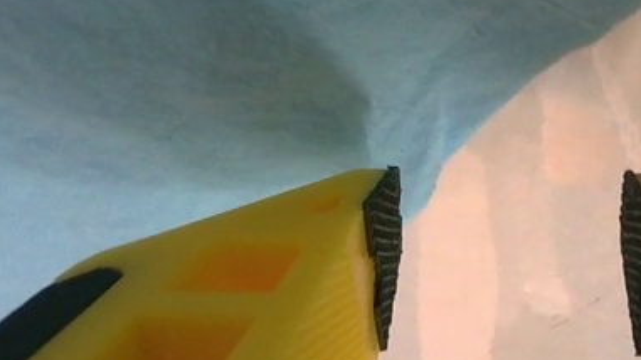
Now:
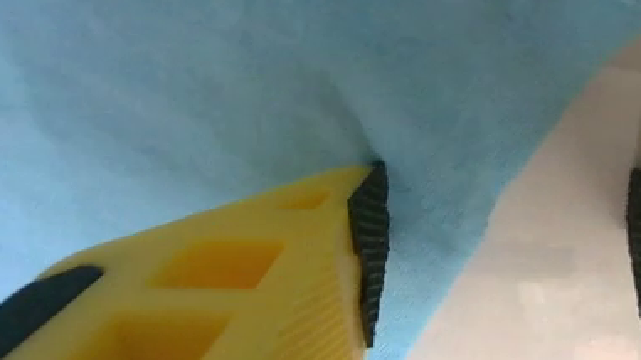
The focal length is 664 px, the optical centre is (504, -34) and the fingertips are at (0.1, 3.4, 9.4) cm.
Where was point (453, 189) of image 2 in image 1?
[410, 158]
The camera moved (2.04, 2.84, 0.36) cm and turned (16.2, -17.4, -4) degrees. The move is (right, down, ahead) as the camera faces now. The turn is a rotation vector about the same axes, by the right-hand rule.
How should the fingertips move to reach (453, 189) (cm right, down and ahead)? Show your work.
Same point in image 1: (410, 158)
Lens distortion: small
With the camera's turn undone = (410, 158) rotated by (-16.2, 17.4, 4) degrees = (593, 386)
Disparity in y = 386 − 189 = 197 px
Pixels from centre = 386 − (-34) = 420 px
Depth = (focal length × move down − pixels from centre × move ahead) ÷ disparity = (664 × 2.84 − 420 × 0.36) ÷ 197 = (1885.76 − 151.2) ÷ 197 = 1734.56 ÷ 197 = 8.8 cm
Right of the camera = (x − centre x) × depth ÷ focal length = (453 − 504) × 8.8 ÷ 664 = -0.7 cm
Down from the camera = (y − centre y) × depth ÷ focal length = (189 − (-34)) × 8.8 ÷ 664 = 3.0 cm
Offset = (right, down, depth) − fingertips = (-0.7, 3.0, 8.8) − (0.1, 3.4, 9.4) = (-0.8, -0.4, -0.6) cm
Would closing now pinch that exact spot? yes
